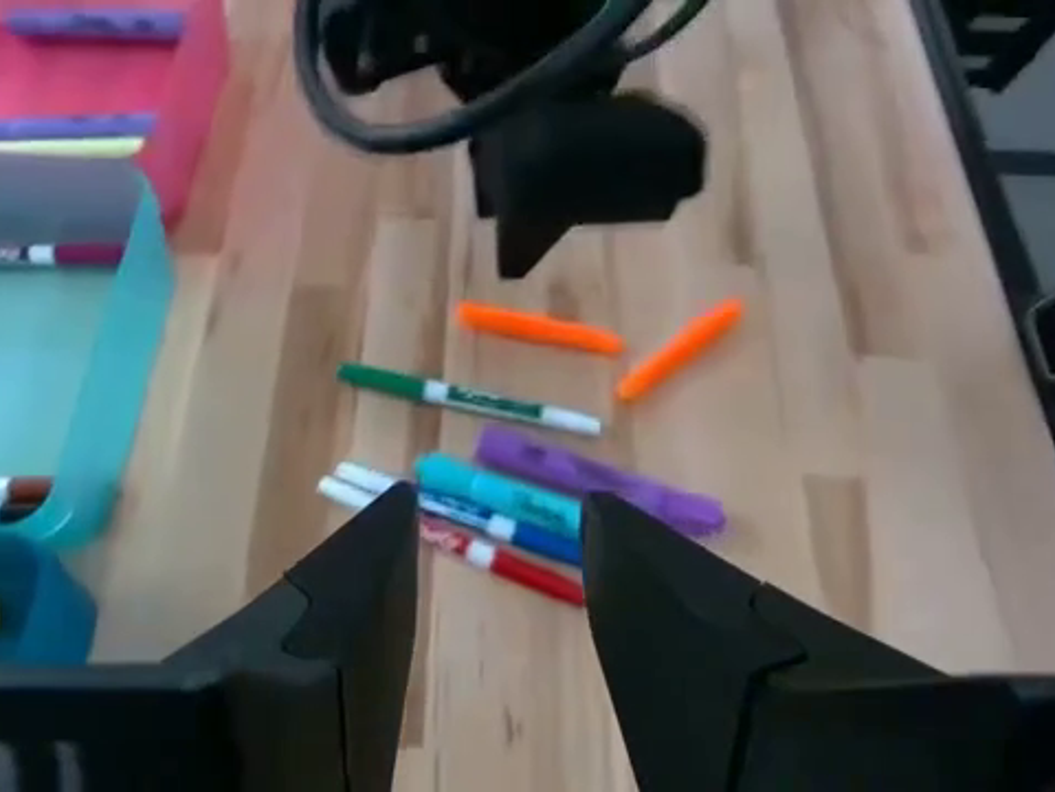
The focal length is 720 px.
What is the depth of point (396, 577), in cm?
7.9
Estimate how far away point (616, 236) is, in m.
0.42
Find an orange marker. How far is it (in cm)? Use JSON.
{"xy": [708, 328], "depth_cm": 37.9}
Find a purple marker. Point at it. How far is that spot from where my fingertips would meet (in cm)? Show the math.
Where the fingertips would meet: at (512, 526), depth: about 11.0 cm
Purple marker: at (513, 452), depth: about 34.4 cm
Forward = object depth - fingertip depth = 34.4 - 11.0 = 23.4 cm
Right of the fingertips: about 2.2 cm
Down from the fingertips: about 0.5 cm
Straight-line distance = sqrt(forward^2 + right^2 + down^2) = sqrt(23.4^2 + 2.2^2 + 0.5^2) = 23.5 cm
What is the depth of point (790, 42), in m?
0.49
